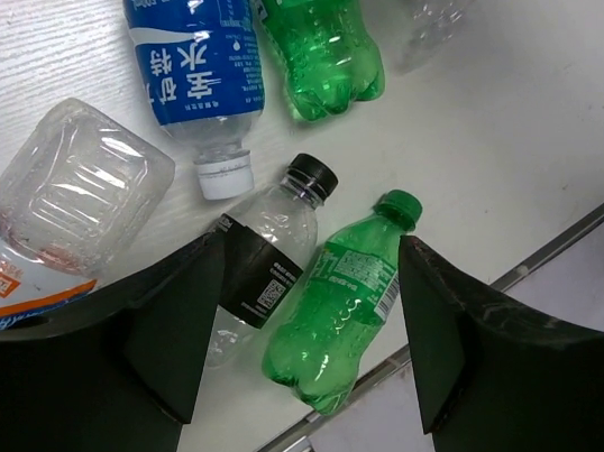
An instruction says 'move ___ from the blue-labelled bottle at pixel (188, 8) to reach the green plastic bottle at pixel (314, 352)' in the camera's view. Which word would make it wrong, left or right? left
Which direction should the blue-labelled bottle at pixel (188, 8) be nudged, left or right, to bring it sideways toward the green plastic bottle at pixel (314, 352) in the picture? right
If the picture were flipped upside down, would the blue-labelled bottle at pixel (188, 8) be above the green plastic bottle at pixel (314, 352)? no
